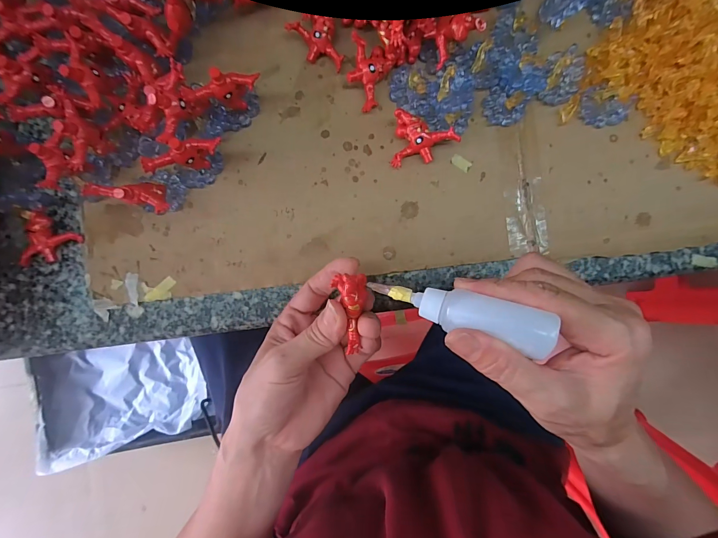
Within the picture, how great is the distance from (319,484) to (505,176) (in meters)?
0.326

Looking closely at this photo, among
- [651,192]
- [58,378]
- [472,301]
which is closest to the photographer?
[472,301]

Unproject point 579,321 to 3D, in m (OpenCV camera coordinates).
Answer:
(0.101, 0.024, 0.159)

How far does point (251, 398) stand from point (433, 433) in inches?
7.94

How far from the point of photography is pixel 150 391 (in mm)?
863

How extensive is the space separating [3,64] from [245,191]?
164 millimetres

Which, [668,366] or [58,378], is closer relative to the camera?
[58,378]

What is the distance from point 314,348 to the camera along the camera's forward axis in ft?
0.685

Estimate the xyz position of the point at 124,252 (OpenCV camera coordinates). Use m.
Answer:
(-0.185, -0.013, 0.273)

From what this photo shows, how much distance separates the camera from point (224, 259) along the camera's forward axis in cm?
27.1

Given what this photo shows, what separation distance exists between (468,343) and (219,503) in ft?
0.658

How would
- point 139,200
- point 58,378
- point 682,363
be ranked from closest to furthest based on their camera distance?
point 139,200 → point 58,378 → point 682,363

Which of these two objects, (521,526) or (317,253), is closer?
(521,526)

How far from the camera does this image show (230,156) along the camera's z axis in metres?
0.270

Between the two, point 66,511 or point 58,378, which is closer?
point 58,378

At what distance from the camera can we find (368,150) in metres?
0.267

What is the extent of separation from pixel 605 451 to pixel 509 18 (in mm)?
293

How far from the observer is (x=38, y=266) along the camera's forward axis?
278 millimetres

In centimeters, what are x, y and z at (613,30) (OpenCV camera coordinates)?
(18.3, -17.2, 24.9)

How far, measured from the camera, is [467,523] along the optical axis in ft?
0.670

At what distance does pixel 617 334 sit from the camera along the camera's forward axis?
0.507 ft

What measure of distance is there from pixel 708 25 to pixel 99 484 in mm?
1512

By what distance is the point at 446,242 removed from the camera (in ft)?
0.871
